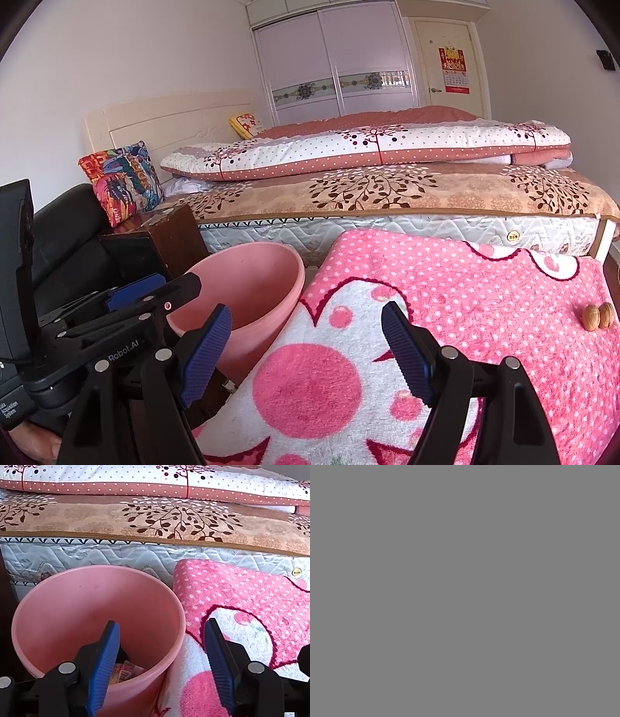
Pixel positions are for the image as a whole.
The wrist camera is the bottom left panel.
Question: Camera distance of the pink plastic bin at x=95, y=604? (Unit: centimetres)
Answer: 39.1 cm, roughly.

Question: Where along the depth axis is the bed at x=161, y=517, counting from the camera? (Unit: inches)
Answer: It's about 24.4 in away.

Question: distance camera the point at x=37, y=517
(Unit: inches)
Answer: I'd estimate 22.8 in.

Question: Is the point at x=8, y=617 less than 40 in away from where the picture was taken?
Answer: Yes.

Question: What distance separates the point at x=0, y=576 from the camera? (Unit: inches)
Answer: Its depth is about 21.6 in.

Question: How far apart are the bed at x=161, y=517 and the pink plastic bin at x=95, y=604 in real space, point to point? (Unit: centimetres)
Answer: I get 35.1 cm.

